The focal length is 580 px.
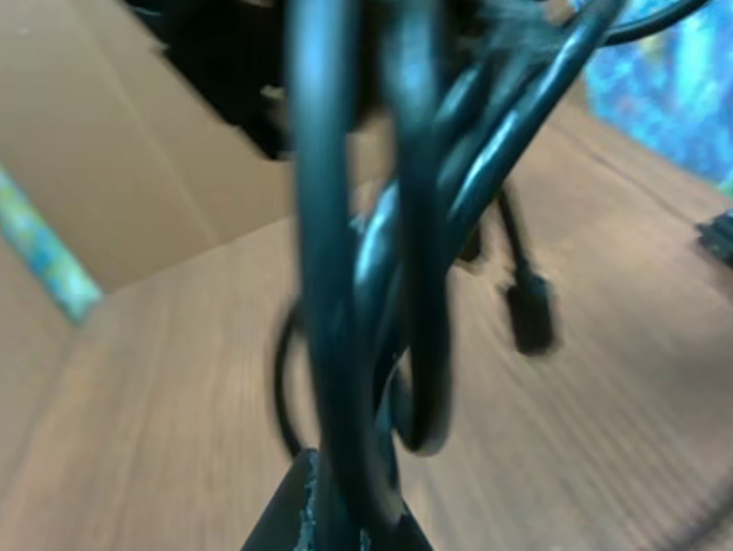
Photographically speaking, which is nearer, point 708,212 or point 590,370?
point 590,370

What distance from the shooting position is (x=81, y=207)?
850mm

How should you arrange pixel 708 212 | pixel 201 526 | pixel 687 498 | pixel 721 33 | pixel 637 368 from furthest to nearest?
pixel 721 33
pixel 708 212
pixel 201 526
pixel 637 368
pixel 687 498

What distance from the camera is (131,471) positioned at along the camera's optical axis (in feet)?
1.857

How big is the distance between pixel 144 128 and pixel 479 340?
55.8 centimetres

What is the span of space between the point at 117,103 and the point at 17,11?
0.154 metres

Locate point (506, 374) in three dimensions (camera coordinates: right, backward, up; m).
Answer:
(0.116, -0.490, -0.082)

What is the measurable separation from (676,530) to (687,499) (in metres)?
0.022

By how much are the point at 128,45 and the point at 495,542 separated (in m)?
0.714

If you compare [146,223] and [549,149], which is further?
[146,223]

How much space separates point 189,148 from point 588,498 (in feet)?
2.227

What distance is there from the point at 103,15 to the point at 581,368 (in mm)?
694

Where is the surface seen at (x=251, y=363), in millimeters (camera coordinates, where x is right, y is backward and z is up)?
(-125, -634, -96)

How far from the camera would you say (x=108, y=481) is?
566 millimetres

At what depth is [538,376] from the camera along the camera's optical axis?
477mm

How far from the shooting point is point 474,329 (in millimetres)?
549

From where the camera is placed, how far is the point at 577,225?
2.018 feet

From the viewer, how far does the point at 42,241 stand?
86.2cm

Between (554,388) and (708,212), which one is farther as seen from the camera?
(708,212)

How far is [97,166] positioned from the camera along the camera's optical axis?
0.821 meters

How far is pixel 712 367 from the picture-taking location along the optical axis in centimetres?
42.5

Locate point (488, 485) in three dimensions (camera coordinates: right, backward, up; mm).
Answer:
(86, -417, -149)

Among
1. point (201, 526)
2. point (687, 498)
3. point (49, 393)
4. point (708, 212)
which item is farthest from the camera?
point (49, 393)
